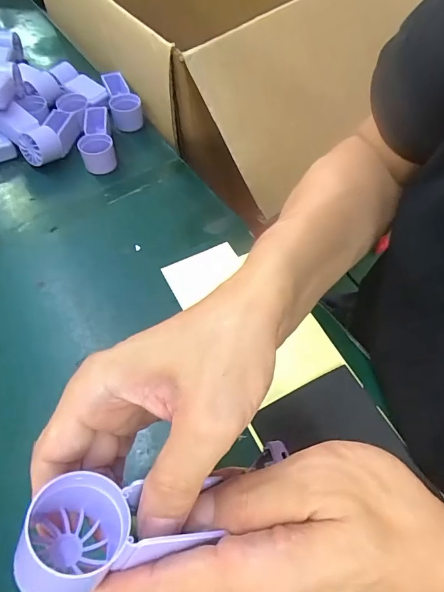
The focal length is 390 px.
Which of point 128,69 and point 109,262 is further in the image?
point 128,69

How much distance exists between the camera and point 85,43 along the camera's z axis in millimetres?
641

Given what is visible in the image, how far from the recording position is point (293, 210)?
269 mm

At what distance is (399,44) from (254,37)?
0.717ft

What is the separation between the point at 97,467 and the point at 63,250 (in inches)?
11.19

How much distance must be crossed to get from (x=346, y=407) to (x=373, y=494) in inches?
7.21

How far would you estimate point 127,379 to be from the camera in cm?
17.3

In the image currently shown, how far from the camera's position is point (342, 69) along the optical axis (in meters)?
0.53

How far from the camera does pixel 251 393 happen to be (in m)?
0.17

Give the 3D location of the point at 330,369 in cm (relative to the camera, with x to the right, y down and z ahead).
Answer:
(9.8, 6.6, 35.2)

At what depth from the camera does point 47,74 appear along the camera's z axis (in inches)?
21.80

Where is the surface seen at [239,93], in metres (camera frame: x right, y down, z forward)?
(0.022, -0.252, 0.489)

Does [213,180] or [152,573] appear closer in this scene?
[152,573]

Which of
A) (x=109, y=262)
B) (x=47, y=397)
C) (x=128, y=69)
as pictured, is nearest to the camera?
(x=47, y=397)

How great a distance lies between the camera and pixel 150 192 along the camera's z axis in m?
0.47

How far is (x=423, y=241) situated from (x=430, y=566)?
205 mm

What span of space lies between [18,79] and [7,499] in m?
0.49

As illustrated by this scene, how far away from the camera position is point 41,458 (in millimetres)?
176

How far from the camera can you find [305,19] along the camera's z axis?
46.6 centimetres

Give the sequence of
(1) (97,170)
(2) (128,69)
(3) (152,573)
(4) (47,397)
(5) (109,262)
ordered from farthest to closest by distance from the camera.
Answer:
1. (2) (128,69)
2. (1) (97,170)
3. (5) (109,262)
4. (4) (47,397)
5. (3) (152,573)

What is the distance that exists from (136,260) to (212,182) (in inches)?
10.77

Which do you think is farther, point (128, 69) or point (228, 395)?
point (128, 69)

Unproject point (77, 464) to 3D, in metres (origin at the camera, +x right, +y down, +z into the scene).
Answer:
(-0.068, 0.079, 0.185)
